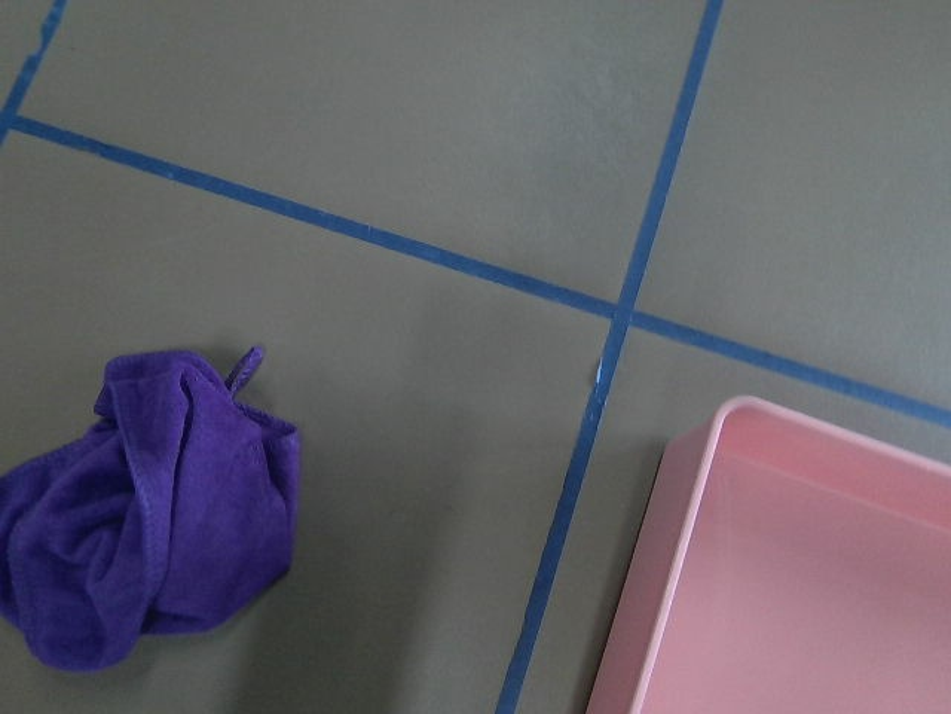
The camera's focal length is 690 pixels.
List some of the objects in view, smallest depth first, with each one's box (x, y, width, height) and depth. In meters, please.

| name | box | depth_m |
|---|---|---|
| purple cloth | [0, 348, 299, 323] | 0.338 |
| pink plastic bin | [587, 397, 364, 317] | 0.377 |

